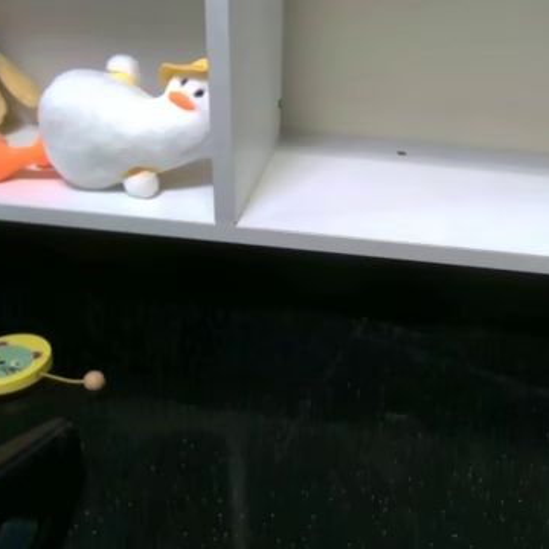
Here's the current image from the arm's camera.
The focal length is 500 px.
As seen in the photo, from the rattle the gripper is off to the right.
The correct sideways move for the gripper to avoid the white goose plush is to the right.
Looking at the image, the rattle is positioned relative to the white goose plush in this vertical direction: down.
